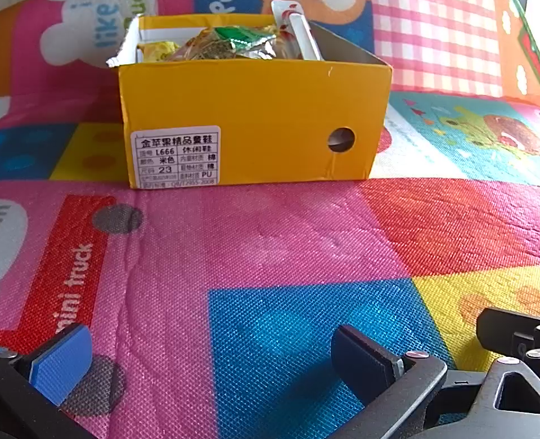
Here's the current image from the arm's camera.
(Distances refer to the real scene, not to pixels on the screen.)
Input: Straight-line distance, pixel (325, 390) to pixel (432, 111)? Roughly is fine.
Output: 0.36 m
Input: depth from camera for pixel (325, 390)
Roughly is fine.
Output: 0.14 m
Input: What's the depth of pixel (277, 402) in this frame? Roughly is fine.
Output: 0.14 m
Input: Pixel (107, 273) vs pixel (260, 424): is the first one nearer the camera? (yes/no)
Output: no
